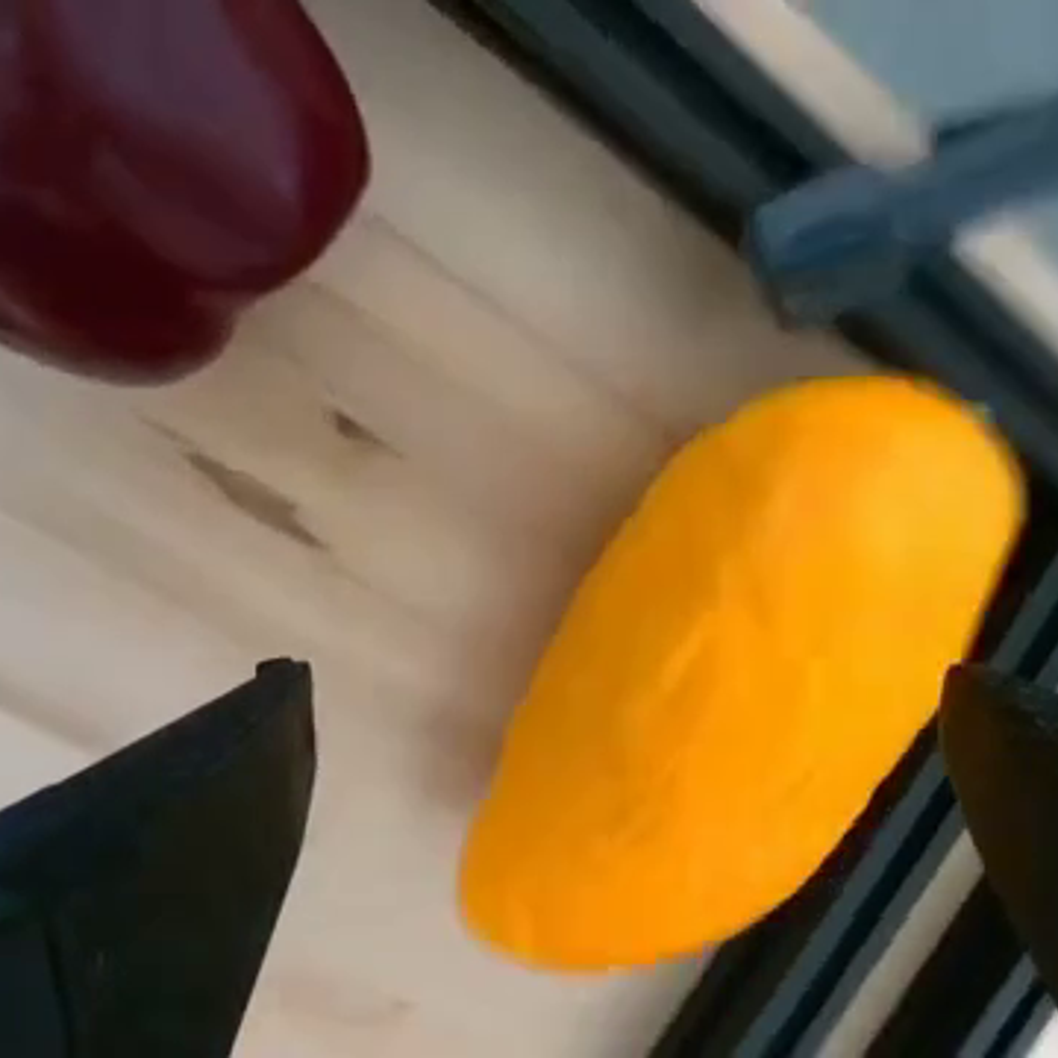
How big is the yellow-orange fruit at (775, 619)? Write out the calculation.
Real size ~ 11.2 cm
Edge pixels: (543, 968), (929, 389)
Size in the image = sqrt((929 - 543)**2 + (968 - 389)**2) = 696 px
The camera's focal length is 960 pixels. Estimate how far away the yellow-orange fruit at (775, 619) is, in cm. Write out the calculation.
Depth = focal length * real size / size in the image = 960 * 11.2 / 696 = 15.4 cm
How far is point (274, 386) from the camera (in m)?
0.159
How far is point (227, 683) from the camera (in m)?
0.167
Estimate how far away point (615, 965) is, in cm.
15.6
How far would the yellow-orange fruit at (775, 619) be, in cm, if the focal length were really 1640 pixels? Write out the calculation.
Depth = focal length * real size / size in the image = 1640 * 11.2 / 696 = 26.4 cm
